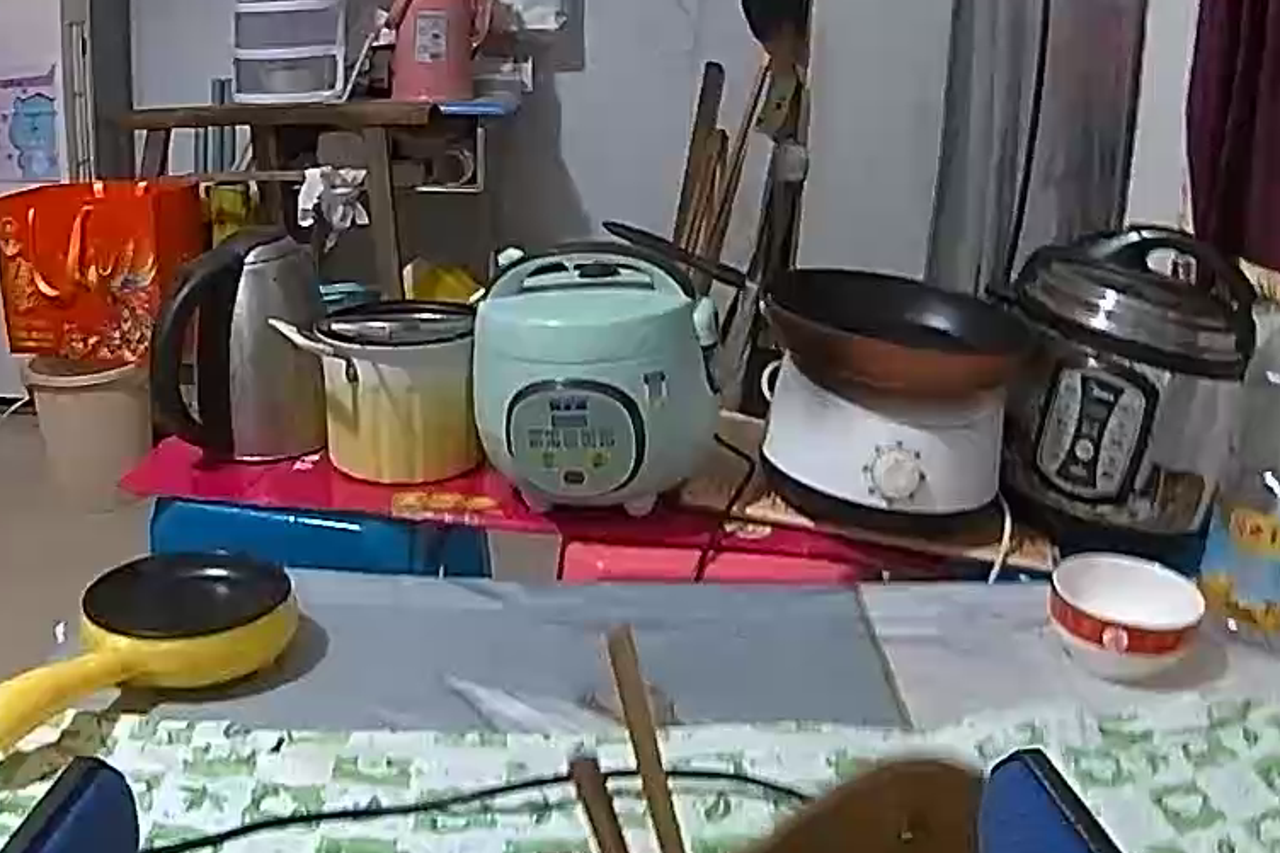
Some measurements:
Q: How long is the kettle at (x=259, y=392), measured along its longest visible side? No need to be exact.
A: Around 0.22 m, longest side.
Q: the yellow frying pan vs the kettle at (x=259, y=392), which is further away
A: I'd go with the kettle.
